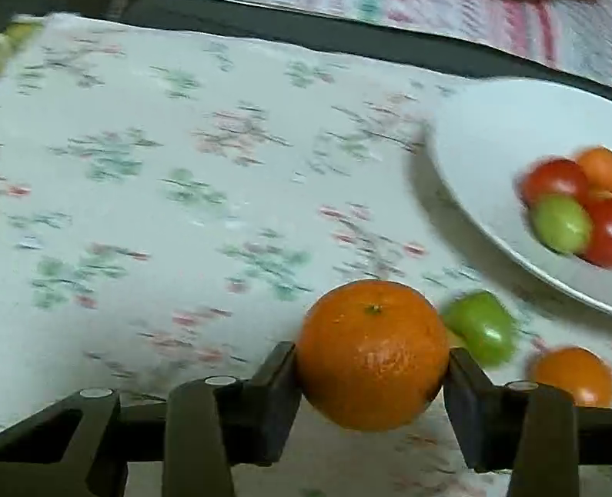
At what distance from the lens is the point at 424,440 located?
21.0 centimetres

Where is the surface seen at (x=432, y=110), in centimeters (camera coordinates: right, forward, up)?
(8.5, 37.7, 9.4)

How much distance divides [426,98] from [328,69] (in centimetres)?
7.1

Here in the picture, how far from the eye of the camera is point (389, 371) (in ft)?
0.430

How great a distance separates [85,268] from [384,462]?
0.500 ft

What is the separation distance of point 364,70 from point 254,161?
5.02 inches

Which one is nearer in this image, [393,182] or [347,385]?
[347,385]

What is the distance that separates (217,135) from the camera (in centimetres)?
32.6

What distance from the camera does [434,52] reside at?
0.408 m

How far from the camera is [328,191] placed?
307mm

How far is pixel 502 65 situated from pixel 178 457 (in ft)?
1.342

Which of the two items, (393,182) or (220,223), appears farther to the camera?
(393,182)

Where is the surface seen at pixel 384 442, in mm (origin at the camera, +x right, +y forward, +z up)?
(28, 208, -74)

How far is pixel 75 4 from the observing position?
42.6 centimetres

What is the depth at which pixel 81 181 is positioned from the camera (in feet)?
0.920

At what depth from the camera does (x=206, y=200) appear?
0.290 meters

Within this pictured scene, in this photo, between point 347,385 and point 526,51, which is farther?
point 526,51

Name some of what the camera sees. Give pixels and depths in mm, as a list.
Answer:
- mandarin (373,354): 132 mm
